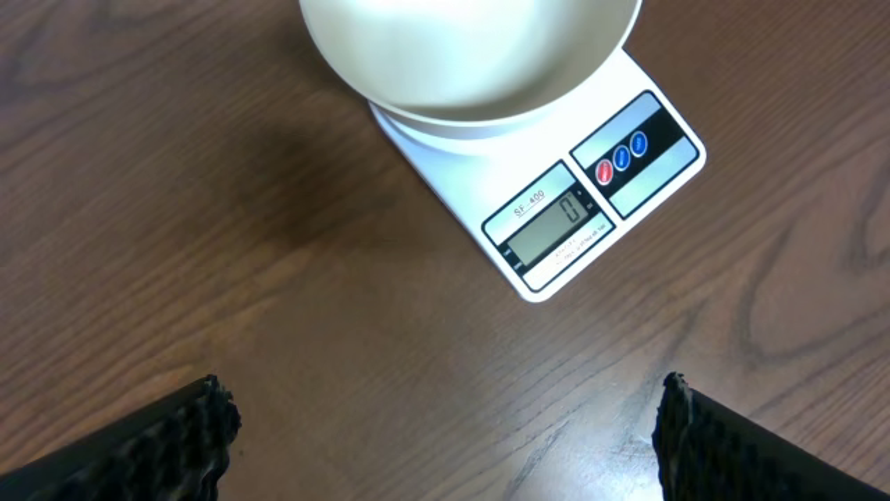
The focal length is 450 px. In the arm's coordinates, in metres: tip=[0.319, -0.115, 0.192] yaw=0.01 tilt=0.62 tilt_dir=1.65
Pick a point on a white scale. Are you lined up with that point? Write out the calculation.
White scale: at (548, 188)
Going straight down, the gripper lands at: (461, 352)
Error right in the picture ≈ 0.055 m
Error up in the picture ≈ 0.103 m
Picture right, in the arm's axes = (cos(yaw), sin(yaw)) = (cos(0.01), sin(0.01)) = (1.000, 0.010)
Picture up, in the arm's axes = (-sin(yaw), cos(yaw)) = (-0.010, 1.000)
Move = error right * picture right + error up * picture up = 0.055 * (1.000, 0.010) + 0.103 * (-0.010, 1.000) = (0.054, 0.104) m
Target = tip + move = (0.319, -0.115) + (0.054, 0.104) = (0.373, -0.011) m
Distance to move = sqrt(0.054^2 + 0.104^2) = 0.117 m
Lined up (within 0.02 m)? 0.117 >= 0.02, so no
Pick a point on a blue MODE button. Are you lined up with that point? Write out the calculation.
Blue MODE button: at (637, 139)
Going straight down, the gripper lands at: (461, 352)
Error right in the picture ≈ 0.112 m
Error up in the picture ≈ 0.136 m
Picture right, in the arm's axes = (cos(yaw), sin(yaw)) = (cos(0.01), sin(0.01)) = (1.000, 0.010)
Picture up, in the arm's axes = (-sin(yaw), cos(yaw)) = (-0.010, 1.000)
Move = error right * picture right + error up * picture up = 0.112 * (1.000, 0.010) + 0.136 * (-0.010, 1.000) = (0.111, 0.137) m
Target = tip + move = (0.319, -0.115) + (0.111, 0.137) = (0.430, 0.022) m
Distance to move = sqrt(0.111^2 + 0.137^2) = 0.176 m
Lined up (within 0.02 m)? 0.176 >= 0.02, so no
